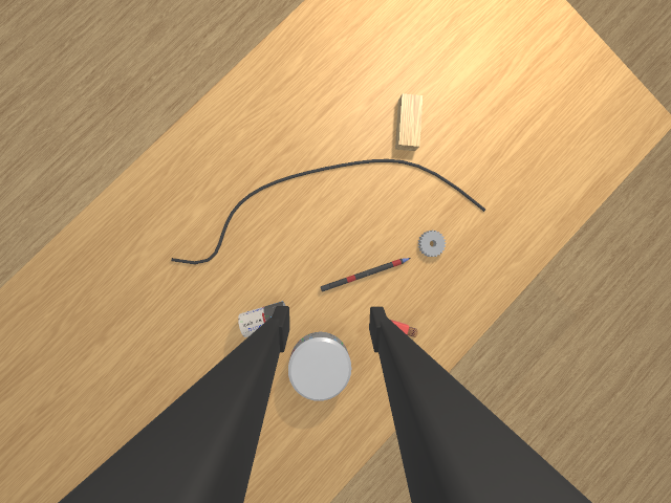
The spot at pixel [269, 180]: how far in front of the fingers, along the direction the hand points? Around 286 millimetres to go.
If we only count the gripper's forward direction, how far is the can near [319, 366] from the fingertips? It's 180 millimetres.
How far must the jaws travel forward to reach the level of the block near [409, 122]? 304 millimetres from the fingertips.
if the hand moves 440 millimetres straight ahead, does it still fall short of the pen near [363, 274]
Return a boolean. False
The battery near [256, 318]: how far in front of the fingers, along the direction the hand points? About 198 millimetres along the axis.
